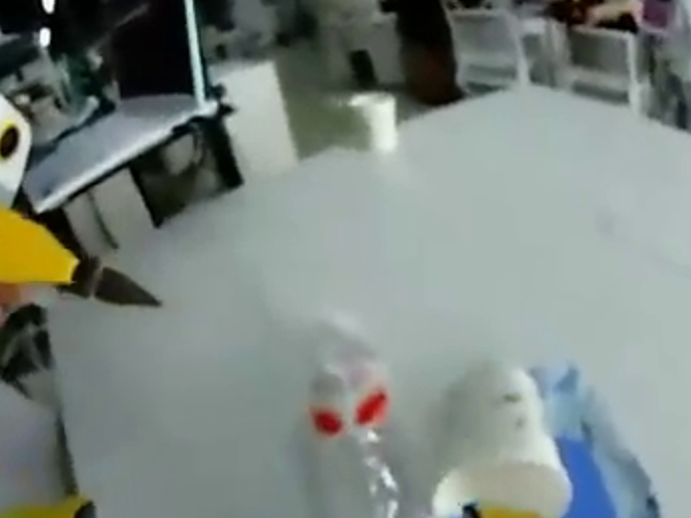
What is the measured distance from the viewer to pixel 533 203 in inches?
19.53

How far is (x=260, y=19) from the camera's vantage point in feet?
13.22

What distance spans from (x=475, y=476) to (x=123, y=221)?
5.639 feet

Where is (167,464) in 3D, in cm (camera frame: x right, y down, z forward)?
(-12.5, 14.8, 26.1)

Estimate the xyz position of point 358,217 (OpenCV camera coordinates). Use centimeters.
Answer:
(1.6, -4.9, 51.2)

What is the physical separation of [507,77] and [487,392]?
2.74 m

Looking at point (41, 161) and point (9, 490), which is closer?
point (9, 490)

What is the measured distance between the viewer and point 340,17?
13.020 ft

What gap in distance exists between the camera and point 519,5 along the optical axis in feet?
8.77

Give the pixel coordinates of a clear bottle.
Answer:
(352, 424)

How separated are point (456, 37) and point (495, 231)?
2579 millimetres

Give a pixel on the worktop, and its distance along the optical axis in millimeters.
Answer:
(613,213), 462 millimeters

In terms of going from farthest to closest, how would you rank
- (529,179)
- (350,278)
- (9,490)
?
(529,179)
(350,278)
(9,490)

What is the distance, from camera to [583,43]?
1.97 m

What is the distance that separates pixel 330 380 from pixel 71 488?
0.23 m

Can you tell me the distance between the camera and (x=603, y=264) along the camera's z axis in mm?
387

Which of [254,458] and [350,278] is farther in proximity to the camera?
[350,278]

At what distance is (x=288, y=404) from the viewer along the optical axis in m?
0.30

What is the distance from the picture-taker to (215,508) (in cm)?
23.2
